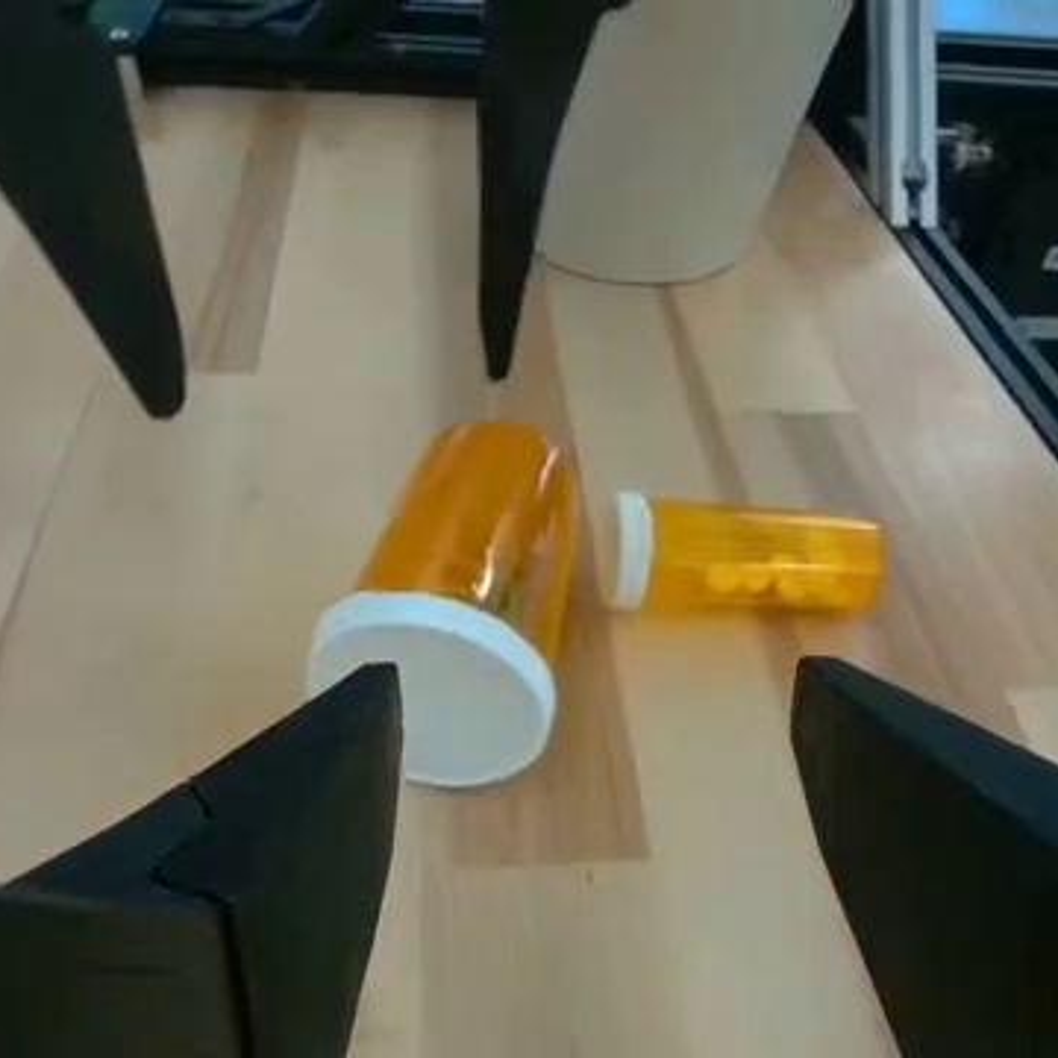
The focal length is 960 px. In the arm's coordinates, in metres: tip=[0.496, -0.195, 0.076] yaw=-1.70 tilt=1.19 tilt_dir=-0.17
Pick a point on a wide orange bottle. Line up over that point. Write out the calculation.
Wide orange bottle: at (451, 612)
Spot straight below the gripper: (529, 986)
Offset right in the image ≈ -0.018 m
Offset up in the image ≈ 0.042 m
Image right, in the arm's axes = (cos(yaw), sin(yaw)) = (cos(-1.70), sin(-1.70)) = (-0.129, -0.992)
Image up, in the arm's axes = (-sin(yaw), cos(yaw)) = (0.992, -0.129)
Move = offset right × image right + offset up × image up = -0.018 × (-0.129, -0.992) + 0.042 × (0.992, -0.129) = (0.044, 0.012) m
Goal = tip + move = (0.496, -0.195) + (0.044, 0.012) = (0.540, -0.183) m
Distance to move = √(0.044² + 0.012²) = 0.046 m
Lined up before the move (within 0.02 m)? 0.046 ≥ 0.02, so no
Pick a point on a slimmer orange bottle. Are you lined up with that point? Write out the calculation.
Slimmer orange bottle: at (706, 553)
Spot straight below the gripper: (529, 986)
Offset right in the image ≈ 0.038 m
Offset up in the image ≈ 0.087 m
Image right, in the arm's axes = (cos(yaw), sin(yaw)) = (cos(-1.70), sin(-1.70)) = (-0.129, -0.992)
Image up, in the arm's axes = (-sin(yaw), cos(yaw)) = (0.992, -0.129)
Move = offset right × image right + offset up × image up = 0.038 × (-0.129, -0.992) + 0.087 × (0.992, -0.129) = (0.081, -0.049) m
Goal = tip + move = (0.496, -0.195) + (0.081, -0.049) = (0.577, -0.244) m
Distance to move = √(0.081² + (-0.049)²) = 0.095 m
Lined up (within 0.02 m)? 0.095 ≥ 0.02, so no
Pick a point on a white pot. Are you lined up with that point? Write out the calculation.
White pot: at (706, 69)
Spot straight below the gripper: (529, 986)
Offset right in the image ≈ 0.046 m
Offset up in the image ≈ 0.225 m
Image right, in the arm's axes = (cos(yaw), sin(yaw)) = (cos(-1.70), sin(-1.70)) = (-0.129, -0.992)
Image up, in the arm's axes = (-sin(yaw), cos(yaw)) = (0.992, -0.129)
Move = offset right × image right + offset up × image up = 0.046 × (-0.129, -0.992) + 0.225 × (0.992, -0.129) = (0.217, -0.075) m
Goal = tip + move = (0.496, -0.195) + (0.217, -0.075) = (0.713, -0.270) m
Distance to move = √(0.217² + (-0.075)²) = 0.230 m
Lined up (within 0.02 m)? 0.230 ≥ 0.02, so no
